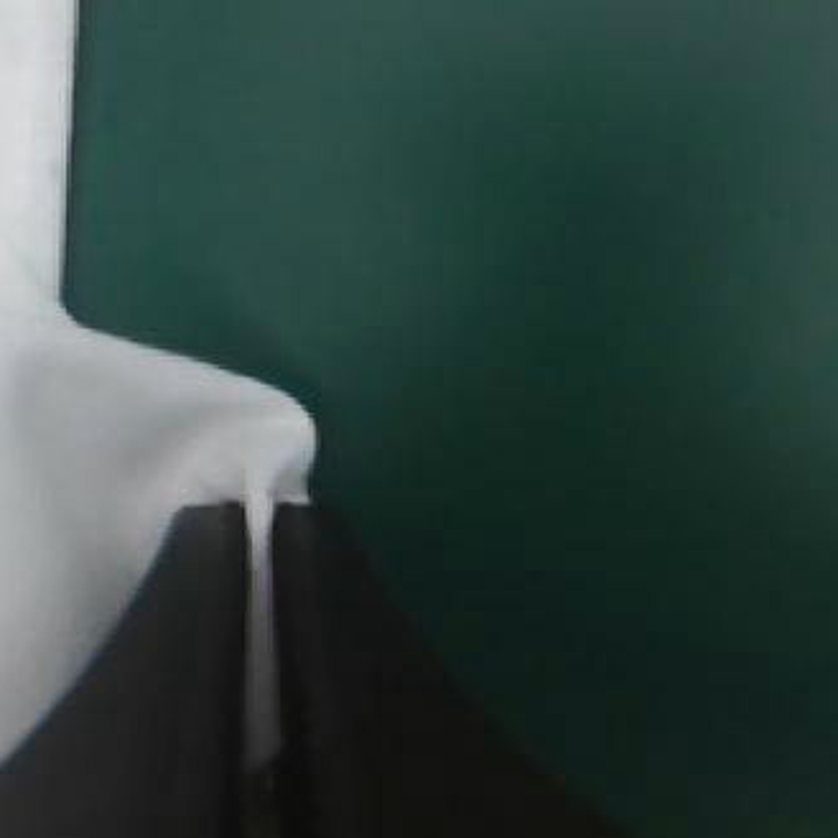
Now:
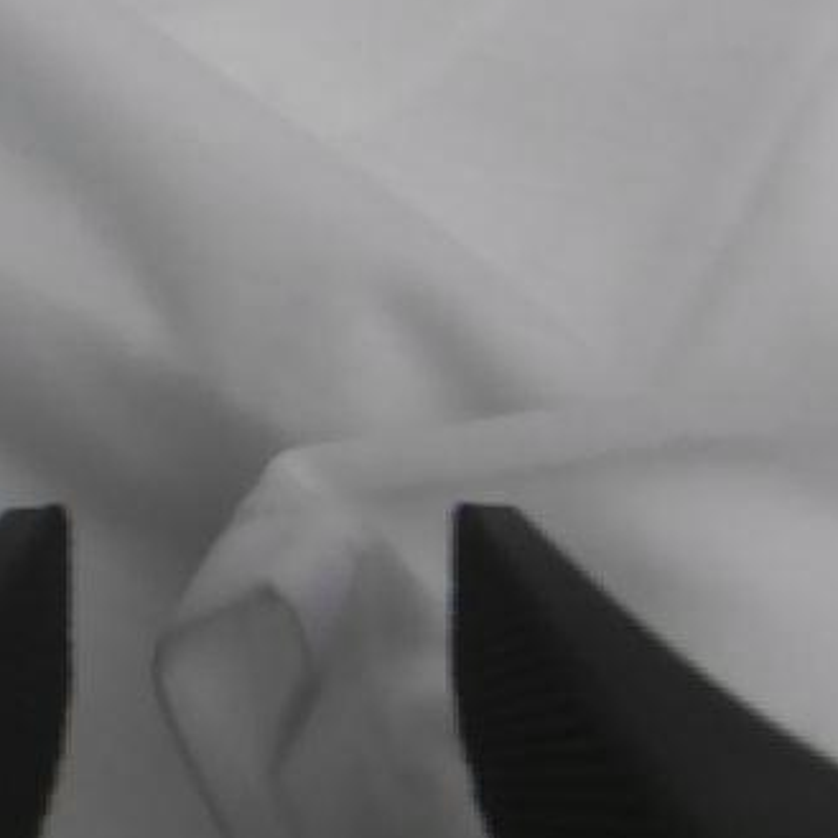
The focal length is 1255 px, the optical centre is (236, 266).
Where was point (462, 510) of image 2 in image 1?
on the gripper
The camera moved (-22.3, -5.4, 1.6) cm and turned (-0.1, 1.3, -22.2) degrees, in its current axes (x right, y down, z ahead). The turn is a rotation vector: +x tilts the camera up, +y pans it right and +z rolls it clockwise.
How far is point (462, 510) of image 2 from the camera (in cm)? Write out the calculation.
In image 1: it moves with the camera, so can't triangulate
Estimated depth: about 11.8 cm
